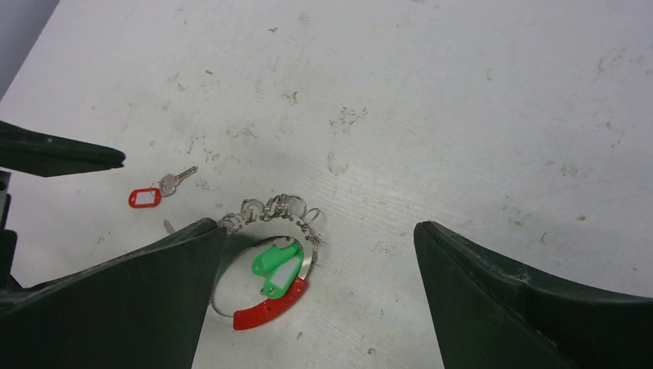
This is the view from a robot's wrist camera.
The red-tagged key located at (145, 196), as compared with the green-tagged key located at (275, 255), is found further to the left in the image.
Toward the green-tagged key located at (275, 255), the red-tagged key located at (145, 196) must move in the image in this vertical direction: down.
